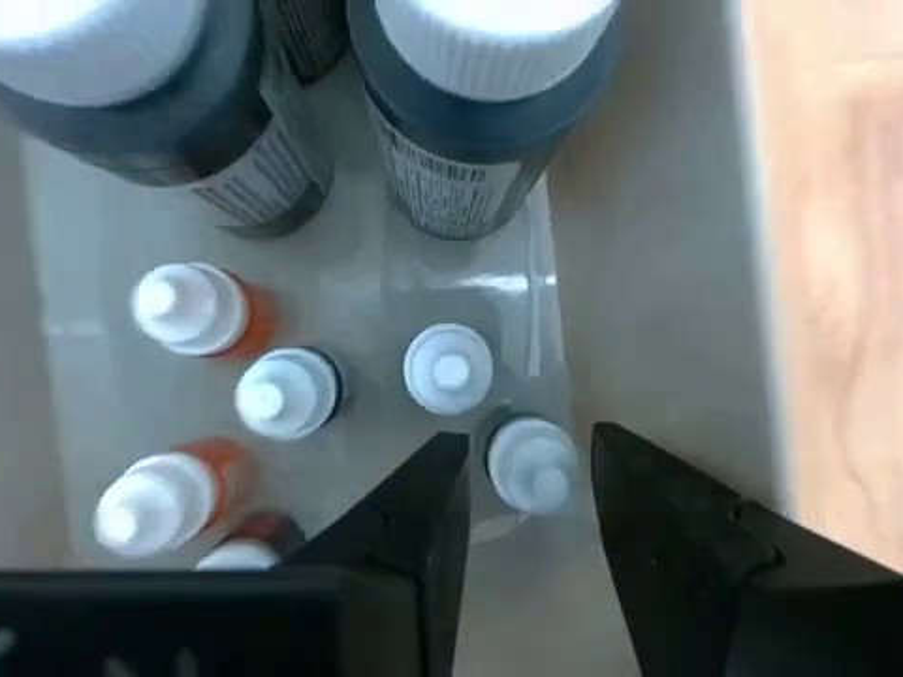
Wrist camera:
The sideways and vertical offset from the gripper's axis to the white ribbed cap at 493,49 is 0.9 cm left and 6.1 cm up.
